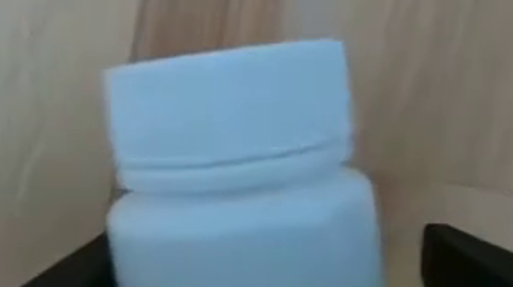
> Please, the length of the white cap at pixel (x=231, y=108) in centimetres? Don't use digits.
three centimetres
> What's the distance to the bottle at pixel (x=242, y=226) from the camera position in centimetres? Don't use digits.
eight centimetres
